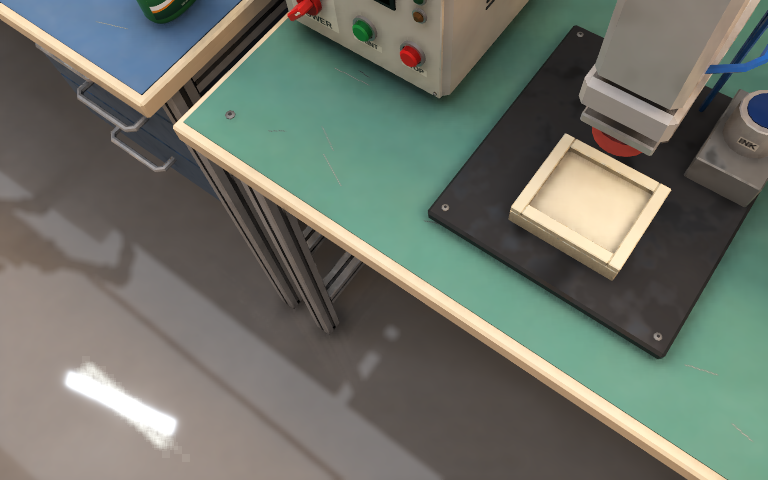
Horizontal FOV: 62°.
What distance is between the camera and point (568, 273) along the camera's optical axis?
24.09 inches

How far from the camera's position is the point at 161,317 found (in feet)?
5.077

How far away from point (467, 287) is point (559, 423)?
0.884 meters

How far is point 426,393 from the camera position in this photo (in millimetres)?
1429

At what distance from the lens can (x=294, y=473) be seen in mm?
1375

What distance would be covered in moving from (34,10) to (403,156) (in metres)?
0.532

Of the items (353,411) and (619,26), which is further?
(353,411)

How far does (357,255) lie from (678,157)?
13.60 inches

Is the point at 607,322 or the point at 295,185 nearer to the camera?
the point at 607,322

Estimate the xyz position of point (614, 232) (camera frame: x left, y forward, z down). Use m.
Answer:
(-0.218, 0.605, -0.007)

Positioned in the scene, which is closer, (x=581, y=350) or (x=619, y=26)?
(x=619, y=26)

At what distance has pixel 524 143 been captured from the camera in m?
0.677

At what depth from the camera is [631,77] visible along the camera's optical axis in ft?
1.376

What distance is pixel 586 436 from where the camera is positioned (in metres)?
1.368

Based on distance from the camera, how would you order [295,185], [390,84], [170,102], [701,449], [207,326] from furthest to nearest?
1. [207,326]
2. [170,102]
3. [390,84]
4. [295,185]
5. [701,449]

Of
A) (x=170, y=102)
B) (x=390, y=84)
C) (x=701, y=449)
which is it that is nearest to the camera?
(x=701, y=449)

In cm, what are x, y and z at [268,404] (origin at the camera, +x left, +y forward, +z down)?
(26.0, 144.2, 37.0)

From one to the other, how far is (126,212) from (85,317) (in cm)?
29.1

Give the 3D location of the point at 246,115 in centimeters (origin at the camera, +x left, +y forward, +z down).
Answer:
(15.8, 73.4, -14.3)

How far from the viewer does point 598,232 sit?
1.989 ft

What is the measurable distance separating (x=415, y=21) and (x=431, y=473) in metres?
1.022

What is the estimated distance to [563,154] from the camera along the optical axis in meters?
0.636

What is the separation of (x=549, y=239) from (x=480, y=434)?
0.876 m
